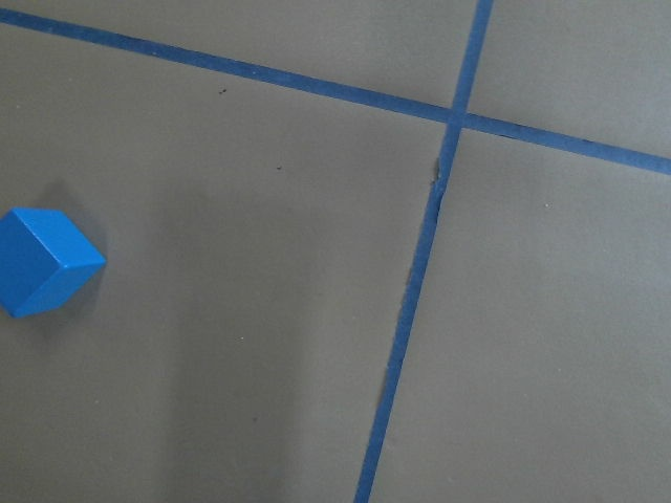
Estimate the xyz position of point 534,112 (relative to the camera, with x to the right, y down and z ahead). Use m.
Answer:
(0.132, -0.092, 0.324)

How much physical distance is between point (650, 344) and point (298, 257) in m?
0.246

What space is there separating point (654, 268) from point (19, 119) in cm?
45.2

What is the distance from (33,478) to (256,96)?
321 millimetres

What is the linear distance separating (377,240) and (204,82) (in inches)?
6.37

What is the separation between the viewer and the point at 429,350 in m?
0.335

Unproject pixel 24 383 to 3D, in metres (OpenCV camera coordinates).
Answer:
(-0.227, 0.097, 0.351)

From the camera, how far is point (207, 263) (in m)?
0.341

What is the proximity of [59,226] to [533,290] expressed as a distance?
322 millimetres

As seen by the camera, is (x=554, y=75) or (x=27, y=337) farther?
(x=27, y=337)

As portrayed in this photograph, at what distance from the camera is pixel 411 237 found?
1.089 feet

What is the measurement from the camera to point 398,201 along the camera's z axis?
1.087 feet

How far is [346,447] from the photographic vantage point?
341 millimetres

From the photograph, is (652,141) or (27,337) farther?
(27,337)

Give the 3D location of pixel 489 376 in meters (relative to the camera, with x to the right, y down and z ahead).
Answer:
(0.105, 0.087, 0.333)

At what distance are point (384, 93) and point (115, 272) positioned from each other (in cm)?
22.6

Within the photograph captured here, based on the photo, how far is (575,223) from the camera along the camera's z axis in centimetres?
32.6

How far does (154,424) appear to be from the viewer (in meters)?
0.347

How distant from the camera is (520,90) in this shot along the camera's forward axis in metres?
0.324

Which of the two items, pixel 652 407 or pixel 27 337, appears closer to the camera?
pixel 652 407

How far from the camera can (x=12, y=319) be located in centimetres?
35.0
